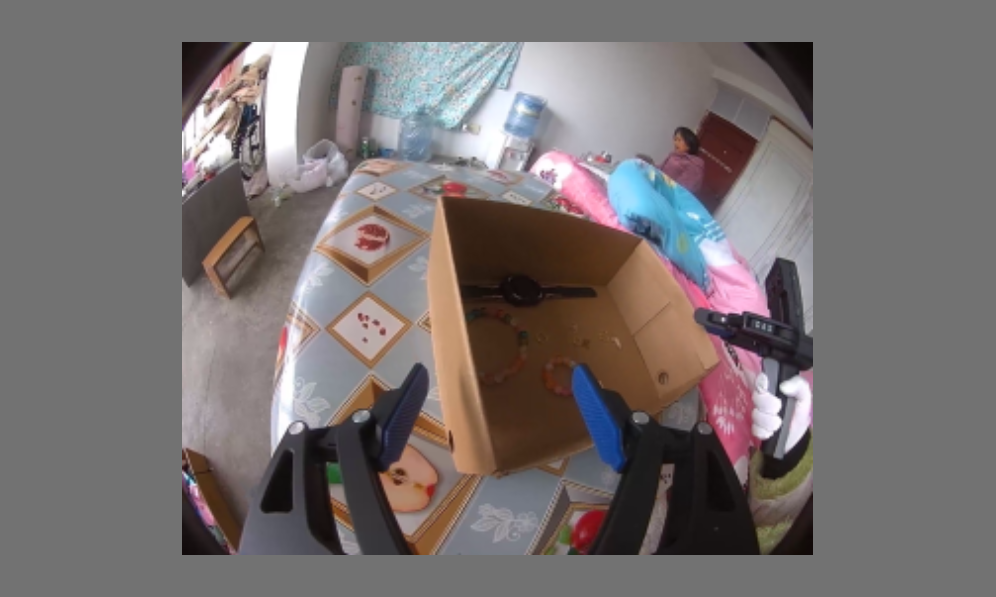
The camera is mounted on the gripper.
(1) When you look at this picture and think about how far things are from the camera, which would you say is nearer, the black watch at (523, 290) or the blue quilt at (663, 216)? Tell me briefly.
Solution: It looks like the black watch is nearer.
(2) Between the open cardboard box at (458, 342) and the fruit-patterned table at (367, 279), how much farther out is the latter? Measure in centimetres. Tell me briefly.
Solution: Depth difference is 12.6 cm.
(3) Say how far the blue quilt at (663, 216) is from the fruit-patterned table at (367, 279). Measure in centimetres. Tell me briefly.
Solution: I'd say 59.6 cm.
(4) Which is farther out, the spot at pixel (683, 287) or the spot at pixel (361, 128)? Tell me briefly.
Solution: Looks like the spot at pixel (361, 128).
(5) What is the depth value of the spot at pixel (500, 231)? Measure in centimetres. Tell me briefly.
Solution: 25.1 cm from the camera.
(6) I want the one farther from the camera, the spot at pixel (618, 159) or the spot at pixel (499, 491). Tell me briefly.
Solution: The spot at pixel (618, 159) lies farther out.
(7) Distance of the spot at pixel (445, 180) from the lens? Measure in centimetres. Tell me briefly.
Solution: The depth is 45.5 cm.
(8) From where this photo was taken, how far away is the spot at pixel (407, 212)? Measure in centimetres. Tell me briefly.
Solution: 34.9 cm or so.
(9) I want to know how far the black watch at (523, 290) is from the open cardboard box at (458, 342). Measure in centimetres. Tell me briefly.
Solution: Roughly 18.4 cm in a straight line.
